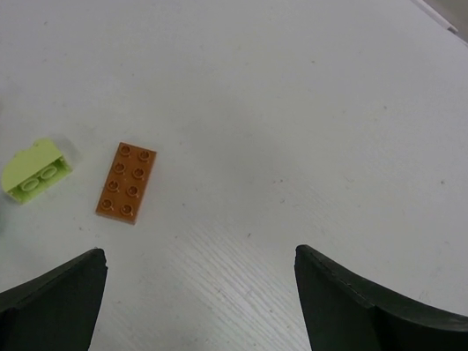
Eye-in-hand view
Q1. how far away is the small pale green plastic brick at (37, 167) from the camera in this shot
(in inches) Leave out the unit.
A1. 9.9

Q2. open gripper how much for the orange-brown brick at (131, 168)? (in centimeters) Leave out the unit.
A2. 3.1

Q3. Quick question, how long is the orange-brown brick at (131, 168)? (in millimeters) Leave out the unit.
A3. 63

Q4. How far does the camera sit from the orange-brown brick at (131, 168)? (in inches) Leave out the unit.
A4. 11.2

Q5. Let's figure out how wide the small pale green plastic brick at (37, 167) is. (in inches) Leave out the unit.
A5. 1.8

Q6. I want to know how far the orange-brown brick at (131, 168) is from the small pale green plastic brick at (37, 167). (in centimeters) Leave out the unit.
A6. 7.0

